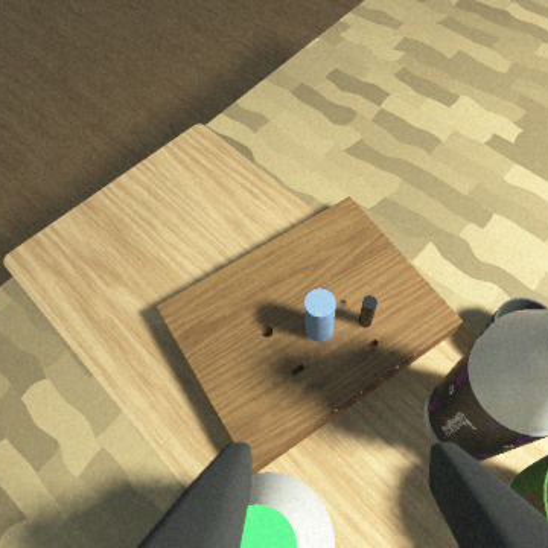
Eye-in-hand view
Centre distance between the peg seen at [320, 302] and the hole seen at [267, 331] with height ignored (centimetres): 4.0 cm
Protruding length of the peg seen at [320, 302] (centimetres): 4.8 cm
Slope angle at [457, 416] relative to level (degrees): 90 degrees
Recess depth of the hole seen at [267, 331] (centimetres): 1.2 cm
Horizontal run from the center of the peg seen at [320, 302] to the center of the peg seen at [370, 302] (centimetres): 3.5 cm
